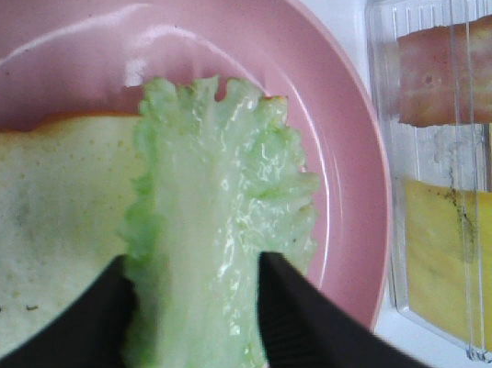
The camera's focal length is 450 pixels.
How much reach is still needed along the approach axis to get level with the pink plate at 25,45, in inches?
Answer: 1.6
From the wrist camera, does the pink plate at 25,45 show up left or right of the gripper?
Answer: left
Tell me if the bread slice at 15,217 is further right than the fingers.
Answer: no
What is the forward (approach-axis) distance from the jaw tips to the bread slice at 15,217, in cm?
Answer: 1.2
